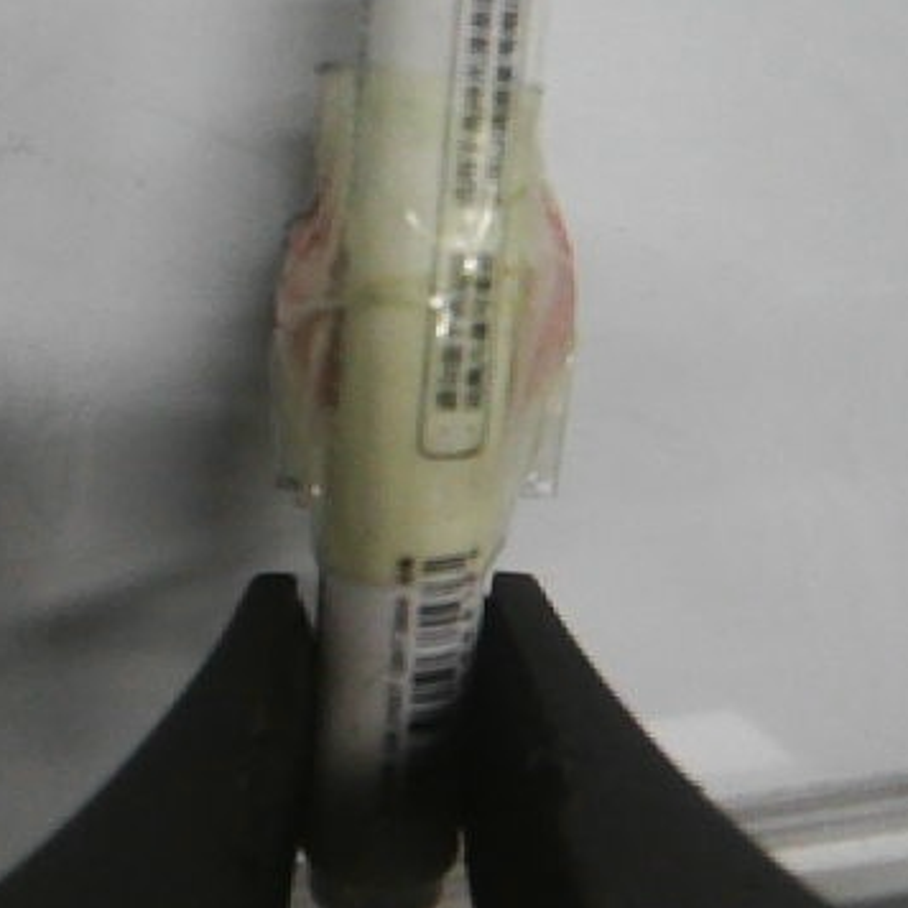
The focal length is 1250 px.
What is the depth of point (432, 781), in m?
0.103
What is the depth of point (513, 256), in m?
0.094
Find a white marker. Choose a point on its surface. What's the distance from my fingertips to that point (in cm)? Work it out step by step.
Where the fingertips would meet: pixel (392, 668), depth ≈ 11.6 cm
White marker: pixel (427, 284), depth ≈ 9.2 cm
Forward = object depth - fingertip depth = 9.2 - 11.6 = -2.4 cm
Right of the fingertips ≈ 0.3 cm
Down from the fingertips ≈ -3.5 cm
Straight-line distance = √(forward² + right² + down²) = √((-2.4)² + 0.3² + (-3.5)²) = 4.3 cm
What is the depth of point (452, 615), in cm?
10.0
